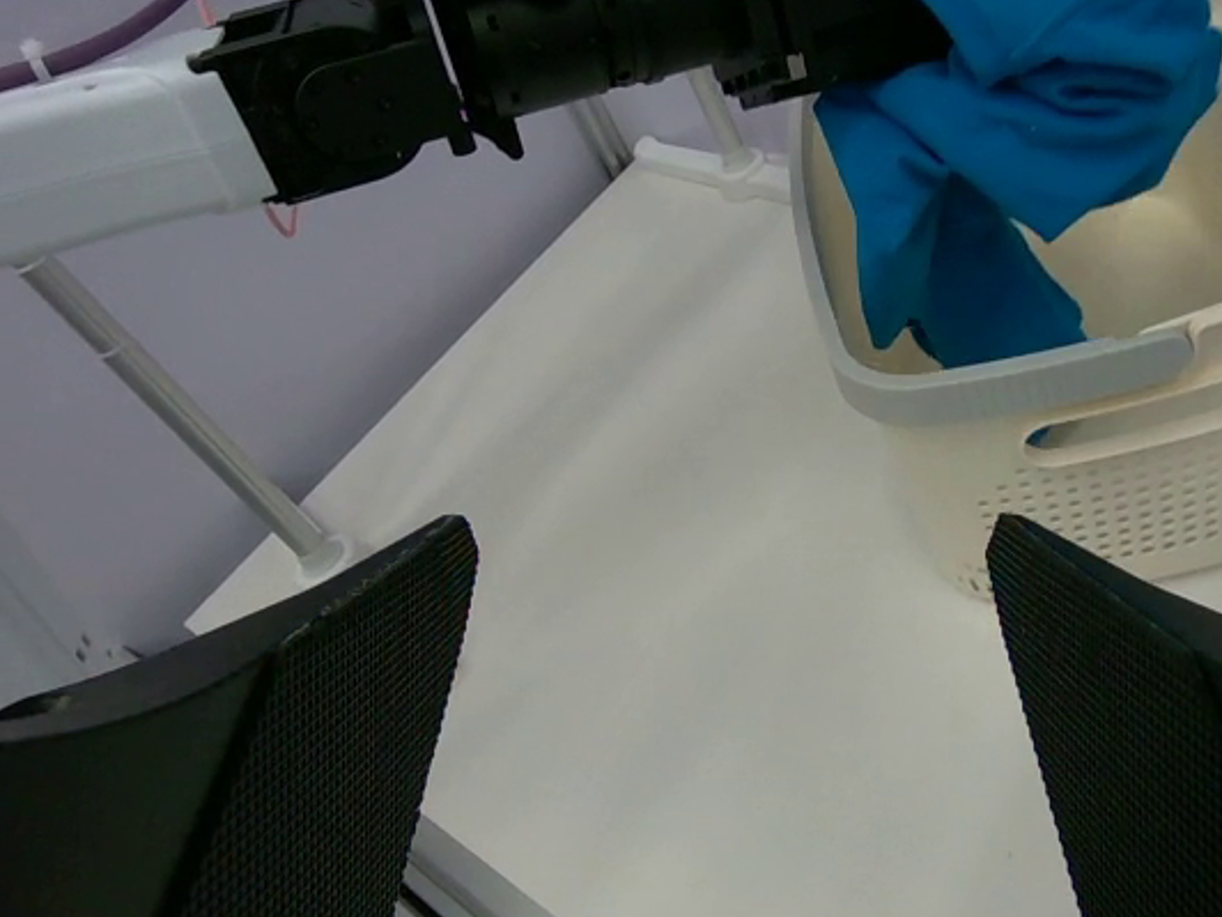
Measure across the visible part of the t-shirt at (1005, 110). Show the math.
True size ≈ 15.7 cm
Opposite edges: (830, 152), (1221, 60)
Size in pixels = √((1221 − 830)² + (152 − 60)²) = 402 px
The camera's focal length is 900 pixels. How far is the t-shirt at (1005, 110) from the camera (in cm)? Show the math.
Distance = focal length × true size / size in pixels = 900 × 15.7 / 402 = 35.1 cm
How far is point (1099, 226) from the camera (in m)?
0.69
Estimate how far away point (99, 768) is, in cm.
6.3
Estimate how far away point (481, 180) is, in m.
0.98
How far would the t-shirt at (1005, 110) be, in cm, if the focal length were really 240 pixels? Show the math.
Distance = focal length × true size / size in pixels = 240 × 15.7 / 402 = 9.4 cm
